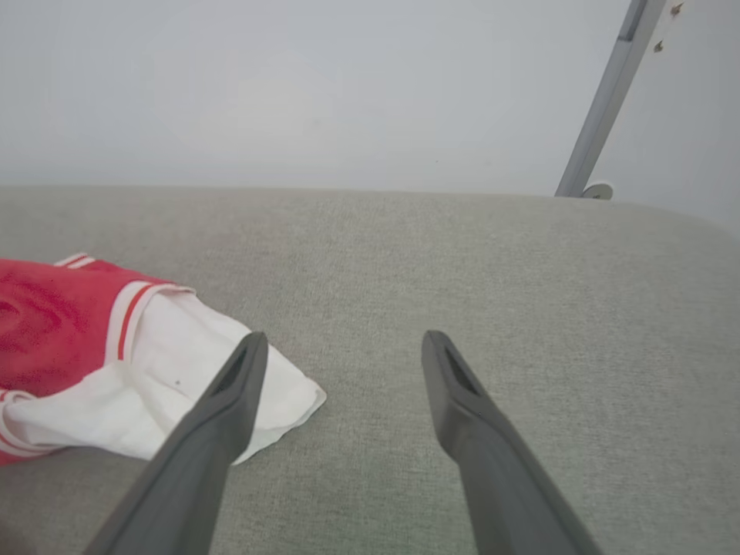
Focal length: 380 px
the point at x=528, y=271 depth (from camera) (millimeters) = 297
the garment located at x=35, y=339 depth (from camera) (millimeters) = 201
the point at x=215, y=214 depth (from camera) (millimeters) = 340
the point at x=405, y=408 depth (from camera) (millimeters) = 212
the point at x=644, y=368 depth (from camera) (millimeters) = 241
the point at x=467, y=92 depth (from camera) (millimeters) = 455
